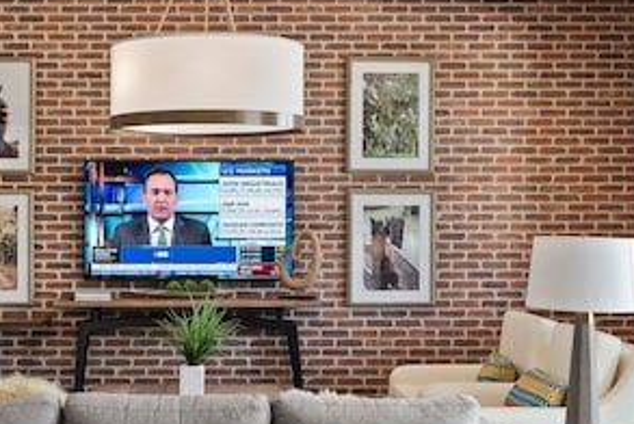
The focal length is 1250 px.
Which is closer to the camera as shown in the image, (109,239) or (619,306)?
(619,306)

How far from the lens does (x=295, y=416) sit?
3.85m

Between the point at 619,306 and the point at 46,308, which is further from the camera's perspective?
the point at 46,308

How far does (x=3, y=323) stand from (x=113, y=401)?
4739 millimetres

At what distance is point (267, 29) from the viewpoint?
855 cm

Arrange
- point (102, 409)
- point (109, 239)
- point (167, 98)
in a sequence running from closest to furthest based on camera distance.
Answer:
1. point (102, 409)
2. point (167, 98)
3. point (109, 239)

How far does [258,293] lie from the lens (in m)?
8.41

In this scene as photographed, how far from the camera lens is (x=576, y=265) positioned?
4.45 meters

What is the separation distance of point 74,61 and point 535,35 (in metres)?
3.14

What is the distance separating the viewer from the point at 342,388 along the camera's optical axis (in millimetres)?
8560

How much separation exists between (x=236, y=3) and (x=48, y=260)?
2161mm

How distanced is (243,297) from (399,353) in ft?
3.79

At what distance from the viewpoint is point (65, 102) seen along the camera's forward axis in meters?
8.44

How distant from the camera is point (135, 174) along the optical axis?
27.5 feet

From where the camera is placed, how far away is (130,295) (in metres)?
8.36

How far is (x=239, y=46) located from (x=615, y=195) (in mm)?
4170

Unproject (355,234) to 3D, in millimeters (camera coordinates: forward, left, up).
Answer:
(8526, -261, -155)

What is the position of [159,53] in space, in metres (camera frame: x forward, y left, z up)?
(5.39, 0.68, 0.68)

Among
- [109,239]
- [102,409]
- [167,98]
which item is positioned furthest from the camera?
[109,239]

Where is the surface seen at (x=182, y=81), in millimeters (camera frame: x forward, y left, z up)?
(5354, 574, 559)

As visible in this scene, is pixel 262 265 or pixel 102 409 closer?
pixel 102 409

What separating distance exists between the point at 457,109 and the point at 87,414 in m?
5.29

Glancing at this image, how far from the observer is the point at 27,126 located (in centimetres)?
840
